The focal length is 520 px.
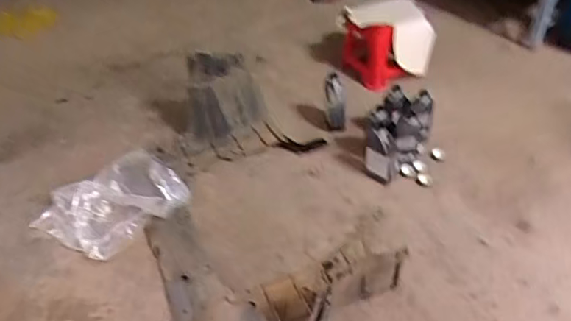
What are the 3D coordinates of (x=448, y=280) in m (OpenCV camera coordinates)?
(0.486, 0.359, 1.539)

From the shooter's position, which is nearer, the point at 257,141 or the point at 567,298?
the point at 567,298

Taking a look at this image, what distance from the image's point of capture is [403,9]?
2259mm

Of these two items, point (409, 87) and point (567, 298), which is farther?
point (409, 87)

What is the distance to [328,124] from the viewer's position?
2.268 metres

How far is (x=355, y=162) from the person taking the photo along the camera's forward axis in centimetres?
199.6

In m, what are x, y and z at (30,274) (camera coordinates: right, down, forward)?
(-0.817, 0.367, 1.654)

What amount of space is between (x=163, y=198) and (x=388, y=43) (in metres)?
1.324

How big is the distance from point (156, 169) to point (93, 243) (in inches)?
15.45

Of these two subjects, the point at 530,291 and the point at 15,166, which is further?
the point at 15,166

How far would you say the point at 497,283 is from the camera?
1.545 m

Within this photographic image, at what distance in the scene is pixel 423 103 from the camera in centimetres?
200.5

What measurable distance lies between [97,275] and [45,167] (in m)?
0.685

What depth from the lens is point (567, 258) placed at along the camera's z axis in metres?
1.632

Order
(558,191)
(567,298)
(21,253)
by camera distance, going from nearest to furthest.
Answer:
(567,298) < (21,253) < (558,191)

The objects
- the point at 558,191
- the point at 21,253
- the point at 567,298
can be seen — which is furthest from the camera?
the point at 558,191

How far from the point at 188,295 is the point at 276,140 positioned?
2.766 ft

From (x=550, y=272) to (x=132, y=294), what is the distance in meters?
1.278

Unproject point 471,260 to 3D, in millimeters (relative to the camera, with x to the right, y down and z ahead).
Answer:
(583, 313, 1621)

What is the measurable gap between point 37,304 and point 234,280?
0.602 metres

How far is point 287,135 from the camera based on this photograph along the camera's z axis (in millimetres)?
2188

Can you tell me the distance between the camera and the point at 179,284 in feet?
5.134

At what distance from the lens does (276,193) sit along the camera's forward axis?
6.230 feet
